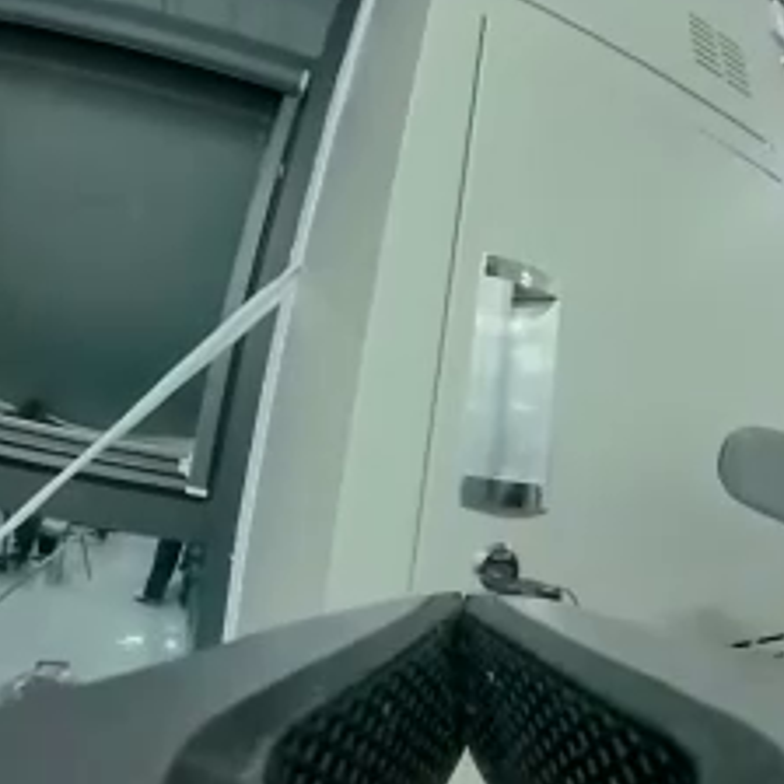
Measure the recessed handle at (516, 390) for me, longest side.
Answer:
11 cm.
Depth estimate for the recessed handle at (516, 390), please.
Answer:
22 cm.
